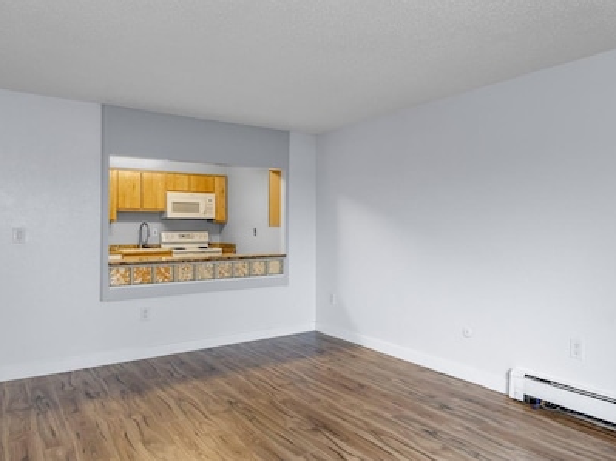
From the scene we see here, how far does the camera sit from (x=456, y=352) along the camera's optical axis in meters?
3.97

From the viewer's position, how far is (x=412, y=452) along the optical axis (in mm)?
2695

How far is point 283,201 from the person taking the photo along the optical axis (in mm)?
5491

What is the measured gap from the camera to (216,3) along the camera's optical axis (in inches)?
89.3

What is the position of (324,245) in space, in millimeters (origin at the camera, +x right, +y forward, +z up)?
(205, 5544, -177)

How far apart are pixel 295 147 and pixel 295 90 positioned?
5.82ft

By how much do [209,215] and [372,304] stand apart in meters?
4.04

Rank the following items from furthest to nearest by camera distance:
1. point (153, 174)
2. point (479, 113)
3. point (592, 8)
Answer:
point (153, 174) > point (479, 113) > point (592, 8)

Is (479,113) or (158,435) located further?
(479,113)

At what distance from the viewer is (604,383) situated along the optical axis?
9.84 feet

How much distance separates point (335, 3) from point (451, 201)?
2.24 meters

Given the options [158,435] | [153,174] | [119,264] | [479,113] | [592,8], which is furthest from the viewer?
[153,174]

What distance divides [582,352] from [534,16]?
2158 mm

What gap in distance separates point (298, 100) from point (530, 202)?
6.76ft

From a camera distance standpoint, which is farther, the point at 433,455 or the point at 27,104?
the point at 27,104

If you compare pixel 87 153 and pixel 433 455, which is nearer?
pixel 433 455

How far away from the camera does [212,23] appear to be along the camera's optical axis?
8.22ft

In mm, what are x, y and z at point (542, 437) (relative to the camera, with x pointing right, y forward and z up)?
(1433, 2868, -1259)

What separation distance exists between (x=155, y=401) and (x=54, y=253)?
5.41ft

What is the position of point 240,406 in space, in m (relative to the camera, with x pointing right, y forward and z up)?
(-0.48, 3.37, -1.24)

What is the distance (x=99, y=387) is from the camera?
3752 mm

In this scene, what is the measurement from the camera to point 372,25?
2509 mm

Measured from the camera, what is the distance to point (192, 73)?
3.35 meters
